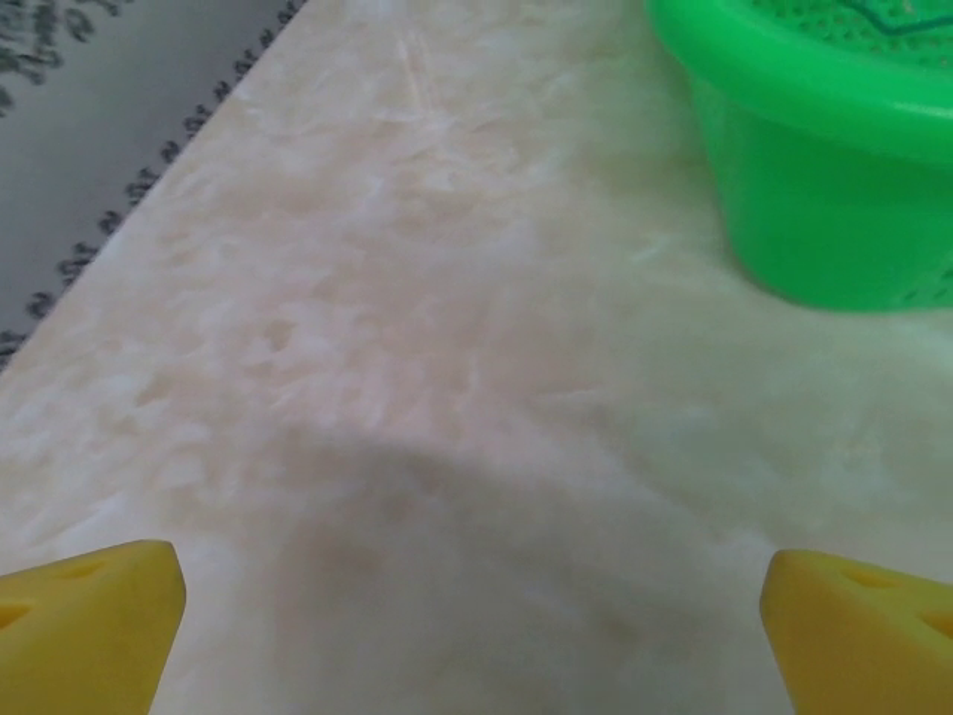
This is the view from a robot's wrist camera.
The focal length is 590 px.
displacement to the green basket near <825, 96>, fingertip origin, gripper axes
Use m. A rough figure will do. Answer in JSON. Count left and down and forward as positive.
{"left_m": -0.06, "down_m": -0.07, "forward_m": 0.03}

